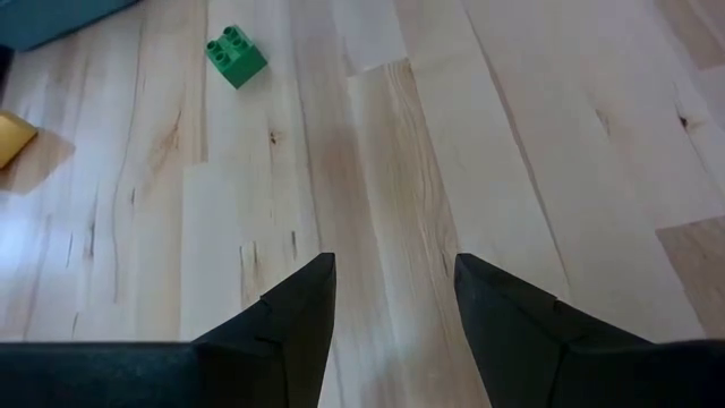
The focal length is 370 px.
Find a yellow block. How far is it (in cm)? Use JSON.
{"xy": [18, 130], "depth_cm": 31.5}
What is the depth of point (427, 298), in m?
0.188
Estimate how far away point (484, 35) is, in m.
0.231
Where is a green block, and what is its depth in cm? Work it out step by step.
Location: (232, 52)
Opposite edges: (219, 37), (251, 75)
Apparent size = sqrt((251 - 219)^2 + (75 - 37)^2) = 50 px
True size ≈ 3.8 cm
Depth = focal length * true size / apparent size = 370 * 3.8 / 50 = 28.1 cm
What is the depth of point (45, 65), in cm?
36.6
